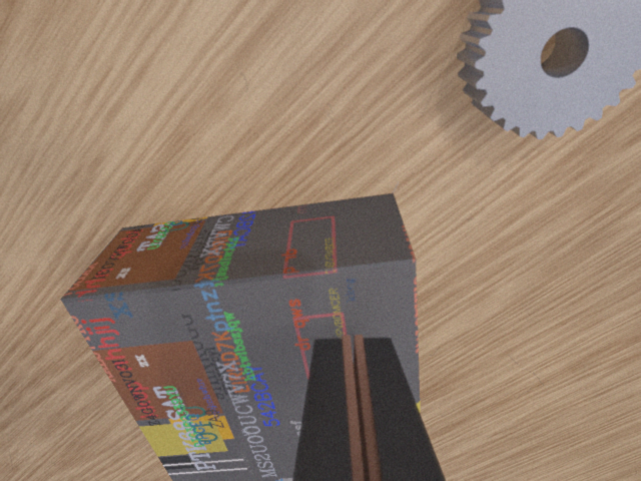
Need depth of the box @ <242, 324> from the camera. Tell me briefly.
The depth of the box @ <242, 324> is 4.2in.
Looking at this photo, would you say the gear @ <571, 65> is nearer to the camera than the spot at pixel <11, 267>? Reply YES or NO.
YES
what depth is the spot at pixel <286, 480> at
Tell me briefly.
The spot at pixel <286, 480> is at a depth of 5.7in.
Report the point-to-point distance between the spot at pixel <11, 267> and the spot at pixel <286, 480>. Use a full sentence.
In the real scene, the spot at pixel <11, 267> and the spot at pixel <286, 480> are separated by 4.9in, point to point.
